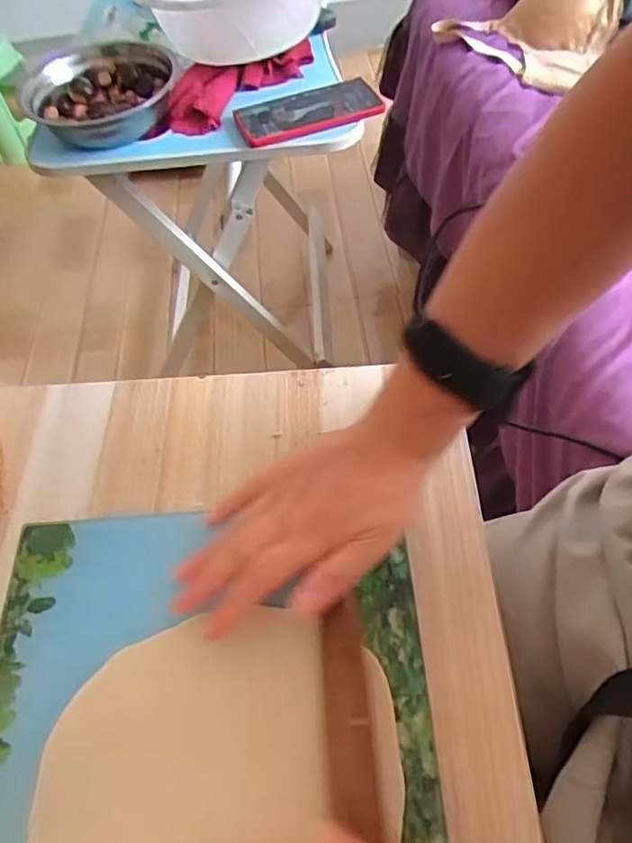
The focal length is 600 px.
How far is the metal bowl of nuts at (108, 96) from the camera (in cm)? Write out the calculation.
Edge pixels: (18, 94), (178, 74)
Physical size ≈ 19.2 cm
Size in pixels = √((178 - 18)² + (94 - 74)²) = 161 px
Distance from the camera = focal length · physical size / size in pixels = 600 · 19.2 / 161 = 71.6 cm
